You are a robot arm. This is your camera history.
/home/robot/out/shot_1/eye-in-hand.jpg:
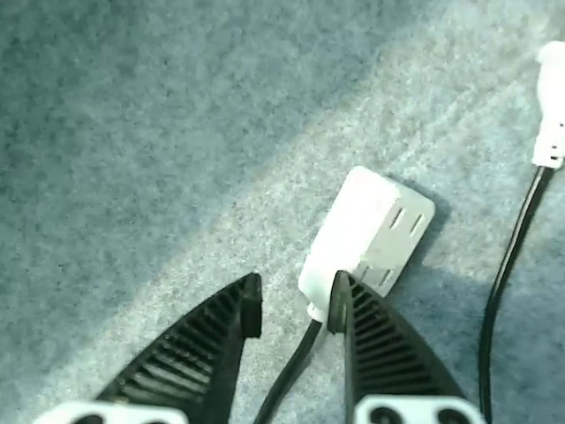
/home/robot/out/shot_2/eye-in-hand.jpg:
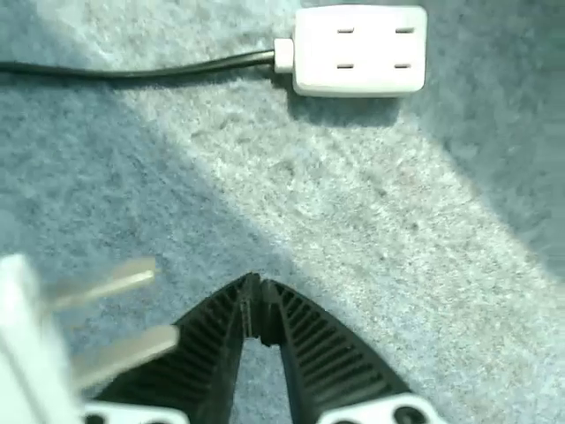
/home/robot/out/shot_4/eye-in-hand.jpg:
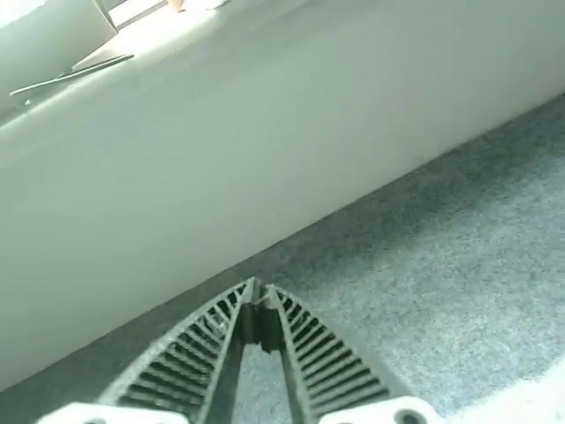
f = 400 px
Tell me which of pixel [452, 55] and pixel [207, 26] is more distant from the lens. Pixel [452, 55]
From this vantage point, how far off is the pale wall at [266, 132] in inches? About 17.1 in
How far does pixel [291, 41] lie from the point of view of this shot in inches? About 14.9 in
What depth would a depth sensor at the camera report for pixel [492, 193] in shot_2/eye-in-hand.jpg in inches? About 7.4 in
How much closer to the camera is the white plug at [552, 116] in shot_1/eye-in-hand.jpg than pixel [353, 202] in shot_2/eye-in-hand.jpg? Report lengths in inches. 1.6 in
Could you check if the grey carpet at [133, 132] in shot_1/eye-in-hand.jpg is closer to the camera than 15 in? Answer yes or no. Yes
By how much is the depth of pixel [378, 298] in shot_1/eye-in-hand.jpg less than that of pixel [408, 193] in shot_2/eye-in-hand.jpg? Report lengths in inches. 2.7 in
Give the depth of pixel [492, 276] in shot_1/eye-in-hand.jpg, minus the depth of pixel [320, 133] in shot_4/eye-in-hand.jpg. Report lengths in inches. -11.9 in
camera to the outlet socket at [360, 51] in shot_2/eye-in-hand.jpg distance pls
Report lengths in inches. About 5.9 in
